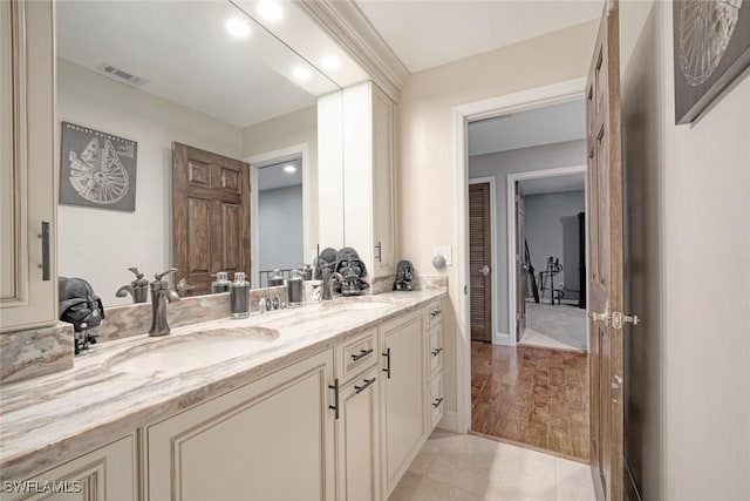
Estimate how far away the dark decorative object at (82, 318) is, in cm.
90.1
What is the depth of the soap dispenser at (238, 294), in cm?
141.7
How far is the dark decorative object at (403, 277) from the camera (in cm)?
236.9
